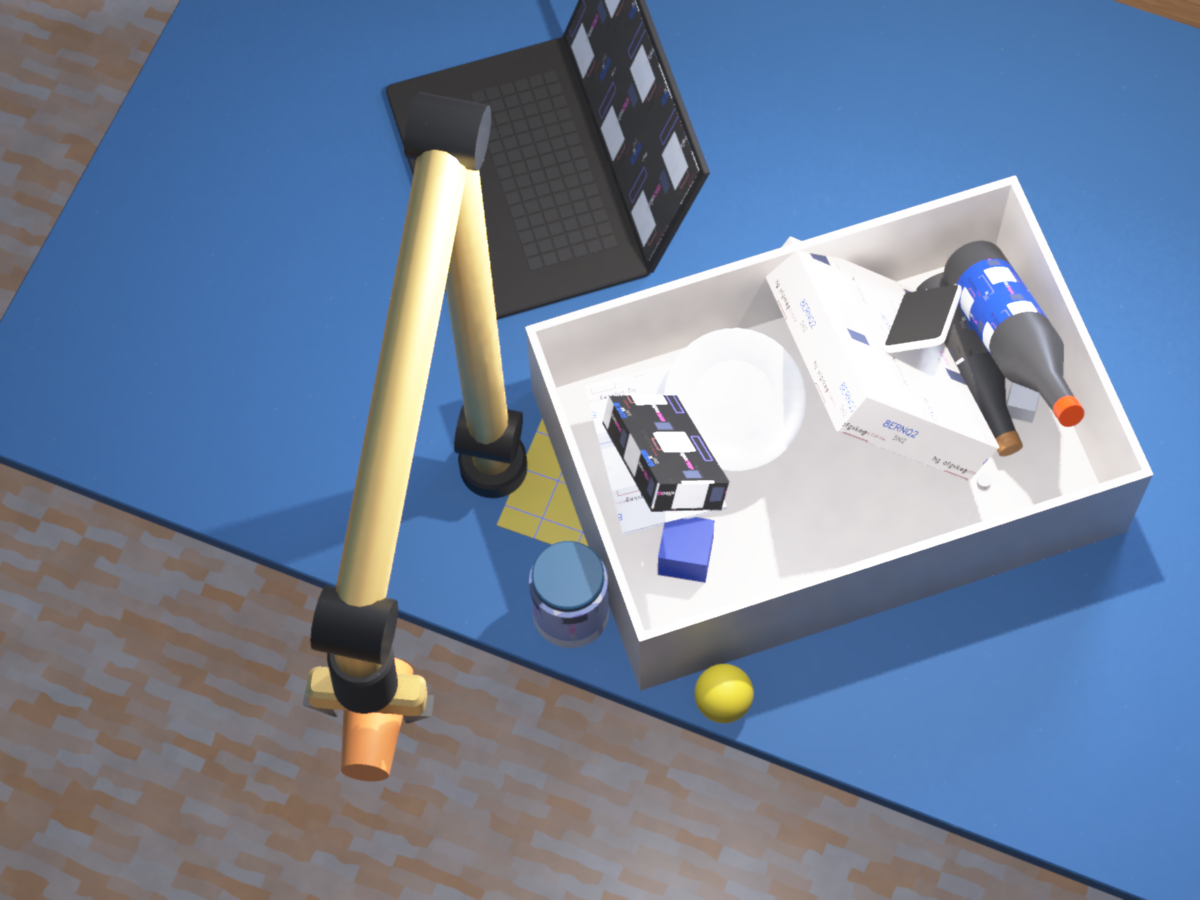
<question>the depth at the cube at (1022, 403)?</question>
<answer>about 10.1 ft</answer>
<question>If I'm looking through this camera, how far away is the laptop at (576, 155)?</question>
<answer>about 10.6 ft</answer>
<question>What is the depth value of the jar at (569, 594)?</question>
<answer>about 9.5 ft</answer>
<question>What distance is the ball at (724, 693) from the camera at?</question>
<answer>about 9.5 ft</answer>
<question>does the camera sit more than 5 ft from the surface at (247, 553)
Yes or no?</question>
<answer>yes</answer>
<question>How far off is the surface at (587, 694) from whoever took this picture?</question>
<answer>about 12.0 ft</answer>
